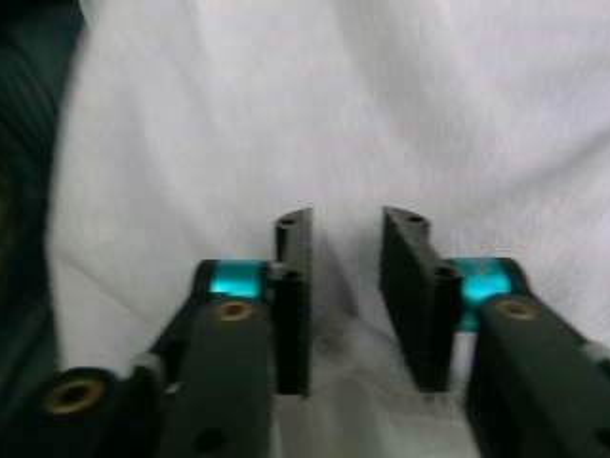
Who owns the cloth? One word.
Unknown
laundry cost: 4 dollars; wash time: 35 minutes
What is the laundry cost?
The laundry cost is 4 dollars.
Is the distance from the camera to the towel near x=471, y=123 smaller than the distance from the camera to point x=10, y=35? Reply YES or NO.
YES
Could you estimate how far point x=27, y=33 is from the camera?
approx. 28.9 centimetres
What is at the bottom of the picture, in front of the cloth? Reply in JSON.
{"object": "robot gripper"}
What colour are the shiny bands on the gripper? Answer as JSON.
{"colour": "teal"}
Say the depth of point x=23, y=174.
approx. 26.4 centimetres
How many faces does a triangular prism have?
Five faces
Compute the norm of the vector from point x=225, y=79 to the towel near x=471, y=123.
approx. 9.2 centimetres
